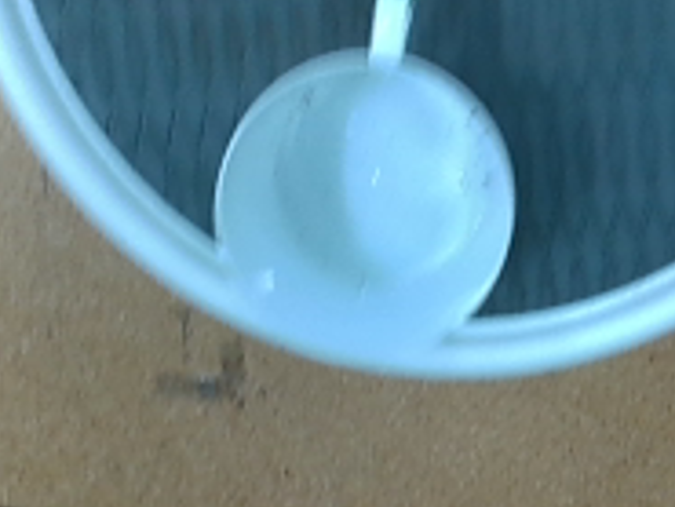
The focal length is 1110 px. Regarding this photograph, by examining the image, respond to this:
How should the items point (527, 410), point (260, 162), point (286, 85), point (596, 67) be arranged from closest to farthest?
point (286, 85) → point (260, 162) → point (596, 67) → point (527, 410)

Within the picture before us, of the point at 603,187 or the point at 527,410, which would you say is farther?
the point at 527,410

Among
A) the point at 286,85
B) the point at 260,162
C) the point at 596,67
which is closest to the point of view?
the point at 286,85

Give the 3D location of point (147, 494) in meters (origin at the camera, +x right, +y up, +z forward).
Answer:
(-0.096, -0.123, 0.581)

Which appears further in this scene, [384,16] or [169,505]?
[169,505]

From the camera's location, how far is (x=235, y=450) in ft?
1.874

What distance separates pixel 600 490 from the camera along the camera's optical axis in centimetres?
55.8

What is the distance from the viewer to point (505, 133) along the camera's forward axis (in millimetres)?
346

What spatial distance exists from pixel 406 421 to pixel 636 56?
0.271 m

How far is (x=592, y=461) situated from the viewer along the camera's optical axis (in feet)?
1.819

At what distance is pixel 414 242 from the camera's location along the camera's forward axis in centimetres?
34.2

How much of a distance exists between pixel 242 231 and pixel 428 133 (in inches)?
2.68

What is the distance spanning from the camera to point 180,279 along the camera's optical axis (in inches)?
13.91

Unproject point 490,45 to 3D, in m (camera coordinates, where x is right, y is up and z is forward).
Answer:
(0.047, 0.064, 0.341)

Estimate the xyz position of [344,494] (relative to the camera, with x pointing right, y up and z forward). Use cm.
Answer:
(0.4, -12.3, 57.2)

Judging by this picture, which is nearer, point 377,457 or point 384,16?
point 384,16

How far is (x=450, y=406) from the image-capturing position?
555 millimetres

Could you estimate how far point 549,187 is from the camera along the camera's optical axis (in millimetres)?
348

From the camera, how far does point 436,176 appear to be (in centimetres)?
33.5

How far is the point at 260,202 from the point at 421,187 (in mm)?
52

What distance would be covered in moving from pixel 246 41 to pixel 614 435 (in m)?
0.305

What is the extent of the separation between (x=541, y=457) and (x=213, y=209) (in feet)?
0.884

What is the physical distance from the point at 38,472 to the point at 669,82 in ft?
1.279
